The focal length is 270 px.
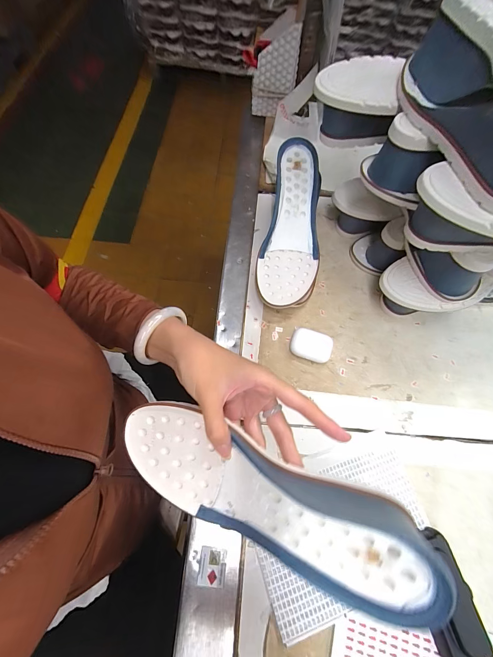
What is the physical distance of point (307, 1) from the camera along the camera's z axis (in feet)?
1.48

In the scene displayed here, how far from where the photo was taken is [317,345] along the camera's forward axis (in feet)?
1.30

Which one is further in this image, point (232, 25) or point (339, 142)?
point (232, 25)

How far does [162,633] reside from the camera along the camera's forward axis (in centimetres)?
51.5

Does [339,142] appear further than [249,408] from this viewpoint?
Yes

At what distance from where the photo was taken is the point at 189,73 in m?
2.00

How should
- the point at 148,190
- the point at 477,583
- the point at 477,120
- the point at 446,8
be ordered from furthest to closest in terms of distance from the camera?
the point at 148,190, the point at 477,583, the point at 446,8, the point at 477,120

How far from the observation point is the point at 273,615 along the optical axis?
0.29m

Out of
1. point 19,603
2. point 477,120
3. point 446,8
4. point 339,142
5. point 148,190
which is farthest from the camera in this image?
point 148,190

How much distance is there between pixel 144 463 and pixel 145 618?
1.665 feet

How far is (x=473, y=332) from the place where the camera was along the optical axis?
0.43 meters

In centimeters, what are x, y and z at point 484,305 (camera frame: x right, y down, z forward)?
(38.7, -3.7, 44.6)

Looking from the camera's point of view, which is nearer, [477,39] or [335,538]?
[335,538]

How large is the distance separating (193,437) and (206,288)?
1.18m

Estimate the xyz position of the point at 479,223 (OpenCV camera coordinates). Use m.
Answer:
(0.210, -0.095, 0.248)

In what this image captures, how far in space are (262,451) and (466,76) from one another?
391 mm

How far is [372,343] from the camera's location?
0.42 metres

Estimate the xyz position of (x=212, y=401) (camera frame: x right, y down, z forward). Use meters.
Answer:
(-0.029, 0.063, 0.236)

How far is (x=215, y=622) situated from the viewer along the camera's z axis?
31.0cm

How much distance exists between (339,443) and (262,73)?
0.70 m

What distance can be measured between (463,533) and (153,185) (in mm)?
1925

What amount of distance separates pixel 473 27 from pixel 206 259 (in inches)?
49.77

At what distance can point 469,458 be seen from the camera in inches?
14.07
